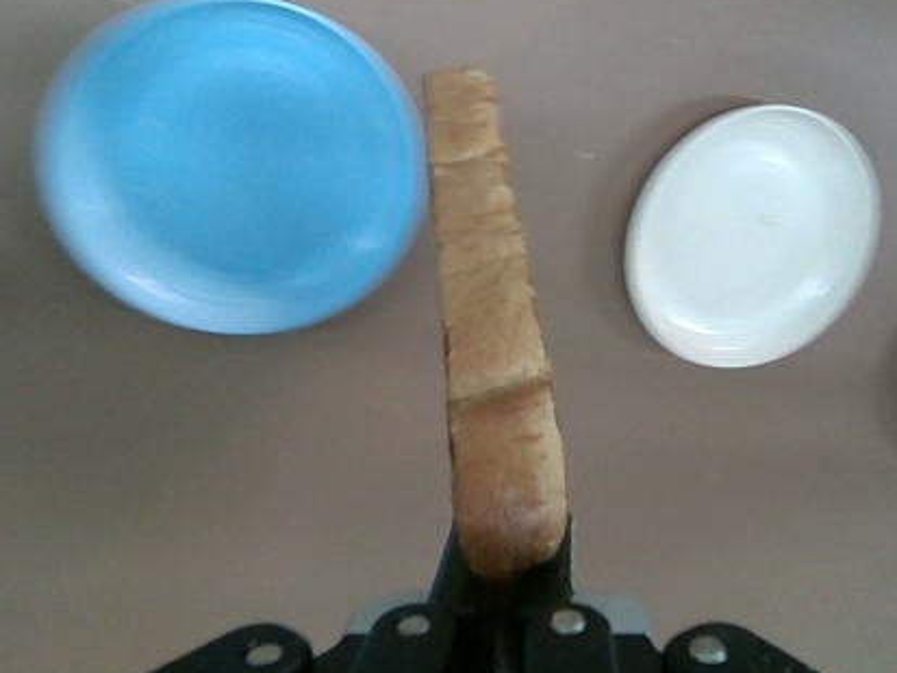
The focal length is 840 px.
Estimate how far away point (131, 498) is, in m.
0.542
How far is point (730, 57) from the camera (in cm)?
57.9
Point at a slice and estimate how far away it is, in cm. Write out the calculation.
Location: (494, 320)
Opposite edges: (444, 326), (537, 319)
Apparent size = sqrt((537 - 444)^2 + (326 - 319)^2) = 93 px
Physical size: about 1.6 cm
Distance from the camera = focal length * physical size / apparent size = 840 * 1.6 / 93 = 14.5 cm
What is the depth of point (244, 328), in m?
0.511
